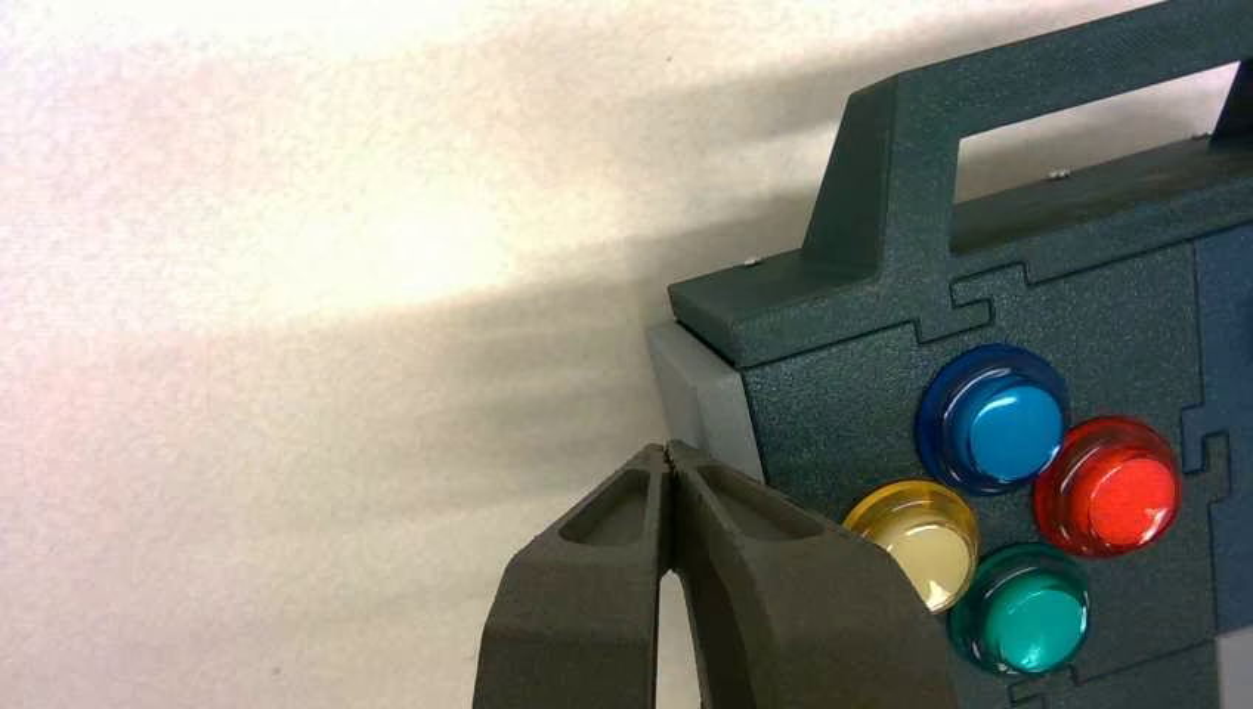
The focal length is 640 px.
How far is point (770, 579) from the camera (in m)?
0.079
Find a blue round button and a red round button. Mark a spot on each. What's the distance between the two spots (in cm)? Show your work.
Blue round button: at (989, 427), depth ≈ 12.4 cm
Red round button: at (1111, 483), depth ≈ 12.8 cm
Offset across the image ≈ 3.0 cm
Depth offset = 12.8 - 12.4 = 0.4 cm
Total distance = √(offset across the image² + depth offset²) = √(3.0² + 0.4²) = 3.0 cm
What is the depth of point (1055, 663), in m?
0.137
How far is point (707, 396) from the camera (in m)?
0.128
